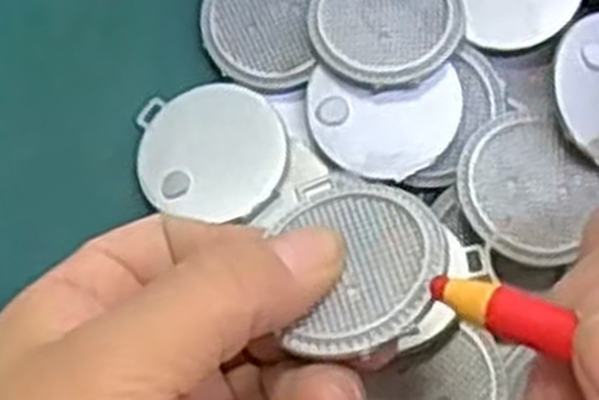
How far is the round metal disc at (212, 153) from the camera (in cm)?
30.5
